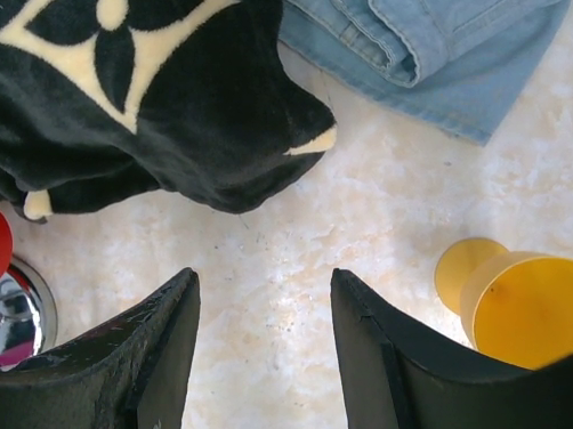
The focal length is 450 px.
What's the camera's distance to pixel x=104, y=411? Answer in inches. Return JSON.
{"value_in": 2.5}
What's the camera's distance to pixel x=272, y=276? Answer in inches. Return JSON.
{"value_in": 17.5}
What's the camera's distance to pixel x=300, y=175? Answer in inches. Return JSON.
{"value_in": 15.9}
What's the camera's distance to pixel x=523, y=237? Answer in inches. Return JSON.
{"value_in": 16.0}
